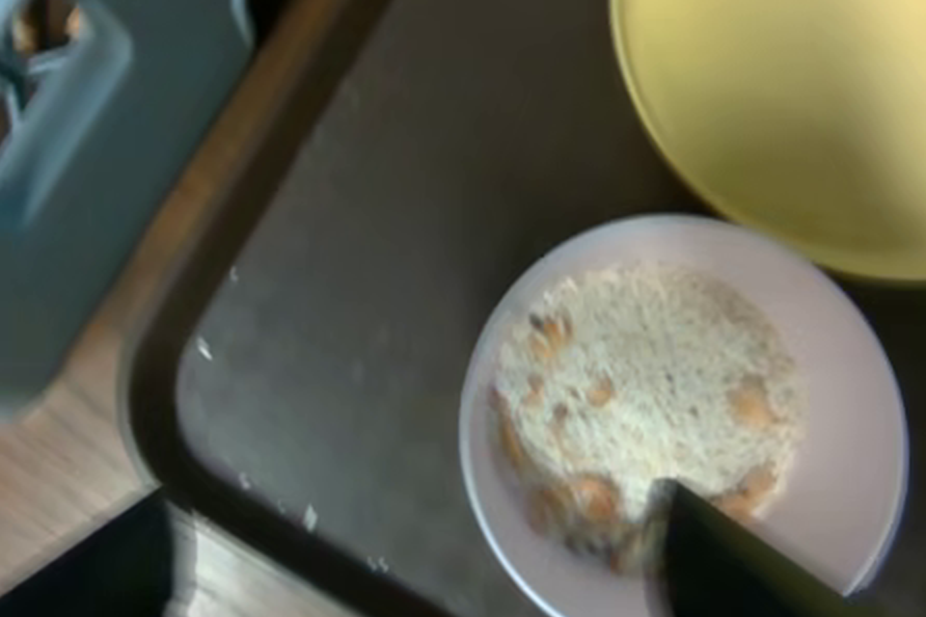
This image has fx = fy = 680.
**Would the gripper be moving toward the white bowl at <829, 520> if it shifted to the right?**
Yes

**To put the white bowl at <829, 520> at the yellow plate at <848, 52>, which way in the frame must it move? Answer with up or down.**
up

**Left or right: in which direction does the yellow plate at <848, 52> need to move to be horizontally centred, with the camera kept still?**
left

